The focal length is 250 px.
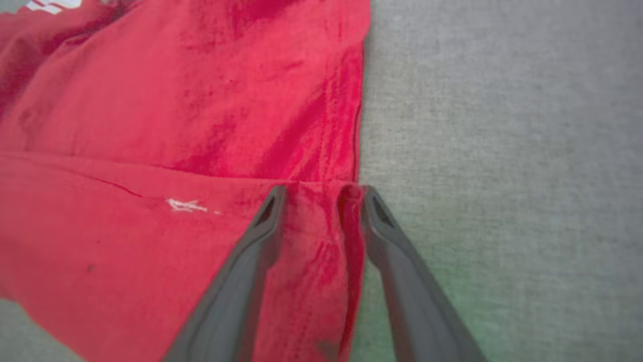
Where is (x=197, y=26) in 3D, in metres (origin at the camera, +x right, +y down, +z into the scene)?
(-0.076, -0.093, 0.149)

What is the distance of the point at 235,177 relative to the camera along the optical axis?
0.121 m

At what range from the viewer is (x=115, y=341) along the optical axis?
0.104 m

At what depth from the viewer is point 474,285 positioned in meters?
0.091

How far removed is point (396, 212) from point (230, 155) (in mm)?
86

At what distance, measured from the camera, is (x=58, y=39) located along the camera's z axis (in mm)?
181

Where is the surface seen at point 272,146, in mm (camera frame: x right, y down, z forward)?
(-24, -15, 122)

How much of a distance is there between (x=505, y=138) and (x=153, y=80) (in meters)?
0.202

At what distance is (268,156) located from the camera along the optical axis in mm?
122

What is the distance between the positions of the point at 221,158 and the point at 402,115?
0.093 meters

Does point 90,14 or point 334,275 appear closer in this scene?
point 334,275

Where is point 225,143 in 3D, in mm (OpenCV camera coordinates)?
(-50, -18, 128)

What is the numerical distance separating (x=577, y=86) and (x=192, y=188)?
0.192 metres

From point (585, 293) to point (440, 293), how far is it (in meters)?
0.071

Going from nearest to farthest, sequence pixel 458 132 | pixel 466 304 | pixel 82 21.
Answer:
pixel 466 304, pixel 458 132, pixel 82 21

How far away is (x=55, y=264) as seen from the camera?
12.1 centimetres

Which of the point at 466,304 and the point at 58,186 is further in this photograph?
the point at 58,186

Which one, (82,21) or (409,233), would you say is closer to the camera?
(409,233)

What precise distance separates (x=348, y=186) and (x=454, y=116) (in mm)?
60

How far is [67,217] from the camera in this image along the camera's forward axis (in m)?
0.129

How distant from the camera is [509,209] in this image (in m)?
0.097

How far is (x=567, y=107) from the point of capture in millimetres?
107

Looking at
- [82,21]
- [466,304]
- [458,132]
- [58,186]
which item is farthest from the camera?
[82,21]
